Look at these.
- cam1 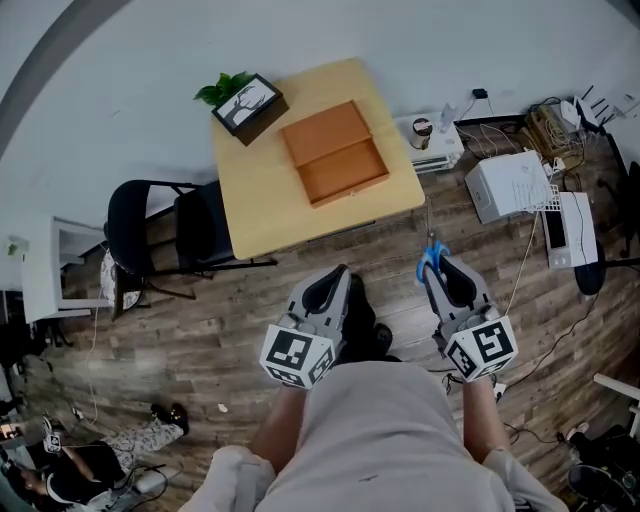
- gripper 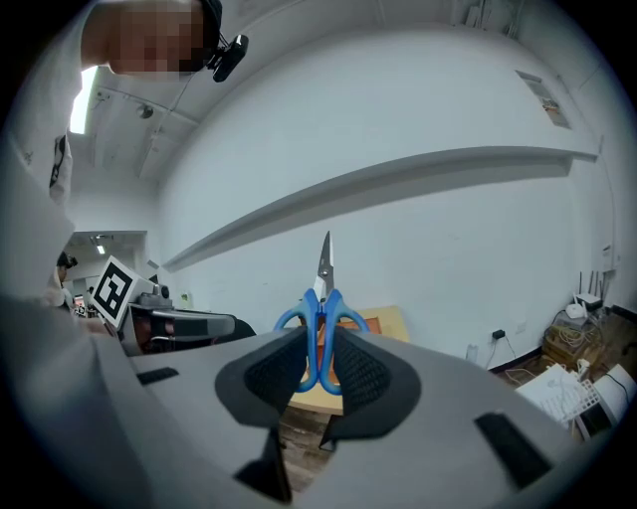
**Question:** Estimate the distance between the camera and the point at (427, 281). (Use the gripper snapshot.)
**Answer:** about 731 mm

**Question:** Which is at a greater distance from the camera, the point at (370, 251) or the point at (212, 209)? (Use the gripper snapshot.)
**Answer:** the point at (212, 209)

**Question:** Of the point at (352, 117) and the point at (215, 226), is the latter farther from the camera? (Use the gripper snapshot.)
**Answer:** yes

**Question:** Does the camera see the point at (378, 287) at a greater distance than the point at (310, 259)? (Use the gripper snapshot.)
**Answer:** no

